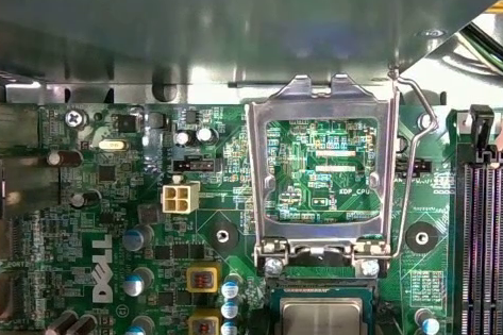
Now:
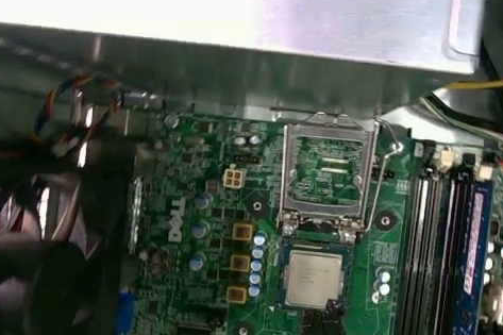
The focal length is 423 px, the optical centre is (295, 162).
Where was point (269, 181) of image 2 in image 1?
[237, 196]
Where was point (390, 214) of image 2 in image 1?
[428, 227]
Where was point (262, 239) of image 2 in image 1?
[234, 289]
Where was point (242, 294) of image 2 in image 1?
out of view
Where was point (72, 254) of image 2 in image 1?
out of view
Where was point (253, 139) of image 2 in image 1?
[203, 134]
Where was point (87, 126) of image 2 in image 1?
out of view
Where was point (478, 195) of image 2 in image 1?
out of view
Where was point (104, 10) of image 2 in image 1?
out of view
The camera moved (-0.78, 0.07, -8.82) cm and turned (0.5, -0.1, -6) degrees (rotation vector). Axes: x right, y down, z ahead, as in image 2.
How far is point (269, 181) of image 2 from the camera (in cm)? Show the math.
Match in image 1: (237, 196)
Lens distortion: small
With the camera's turn undone = (237, 196) rotated by (-0.5, 0.1, 6) degrees = (234, 193)
Shift in x = 234 - 269 = -35 px
Pixels from centre = 234 - 295 = -61 px
Depth = (focal length * move right - pixels from centre * move ahead) / shift = (423 * (-0.78) - (-61) * (-8.82)) / (-35) = (-329.94 - 538.02) / (-35) = -867.96 / (-35) = 24.8 cm
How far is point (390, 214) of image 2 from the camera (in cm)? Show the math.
Match in image 1: (428, 227)
Lens distortion: small
With the camera's turn undone = (428, 227) rotated by (-0.5, 0.1, 6) degrees = (421, 244)
Shift in x = 421 - 390 = 31 px
Pixels from centre = 421 - 295 = 126 px
Depth = (focal length * move right - pixels from centre * move ahead) / shift = (423 * (-0.78) - 126 * (-8.82)) / 31 = (-329.94 - (-1111.32)) / 31 = 781.38 / 31 = 25.2 cm
